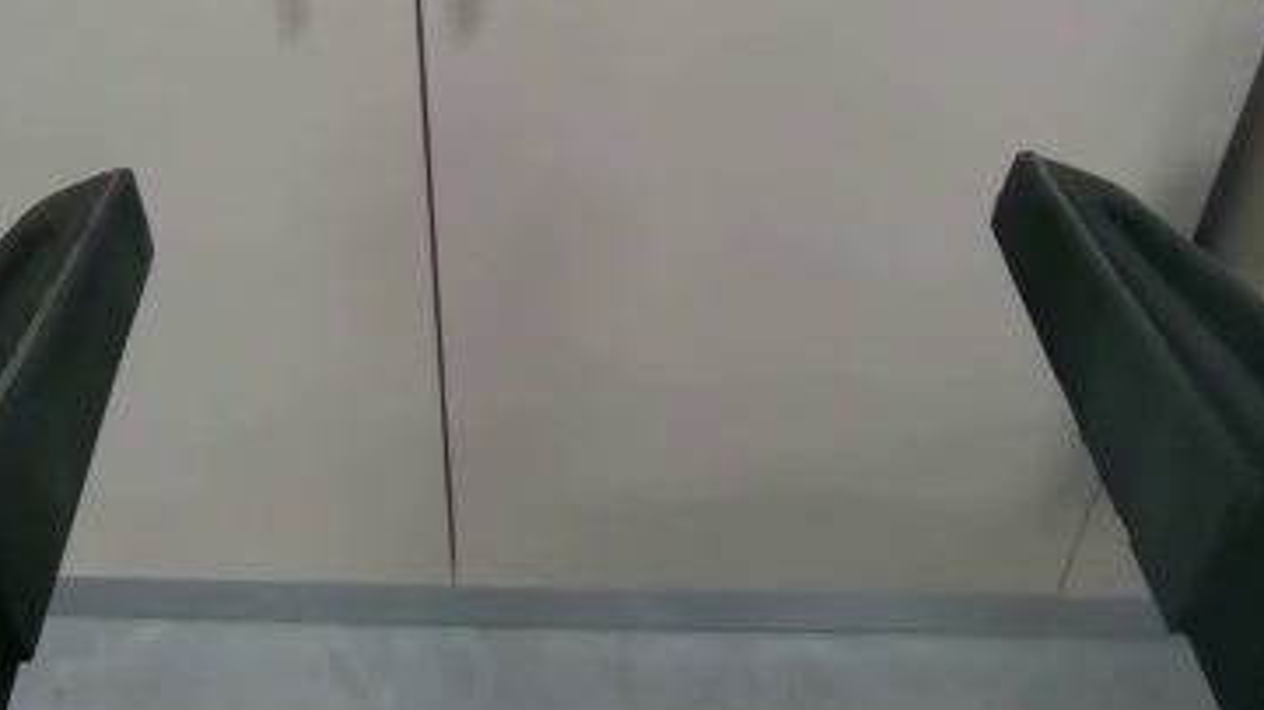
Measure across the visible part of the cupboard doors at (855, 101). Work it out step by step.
Real span ≈ 37.3 cm
Edges: (432, 101), (1241, 101)
Apparent span = 1241 - 432 = 809 px
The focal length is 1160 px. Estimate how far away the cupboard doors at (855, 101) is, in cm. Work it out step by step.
Distance from the camera = focal length × real span / apparent span = 1160 × 37.3 / 809 = 53.5 cm
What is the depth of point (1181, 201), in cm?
55.9
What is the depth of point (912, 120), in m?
0.54
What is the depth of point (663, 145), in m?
0.55
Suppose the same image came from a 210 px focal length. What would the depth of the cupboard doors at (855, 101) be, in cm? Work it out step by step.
Distance from the camera = focal length × real span / apparent span = 210 × 37.3 / 809 = 9.7 cm
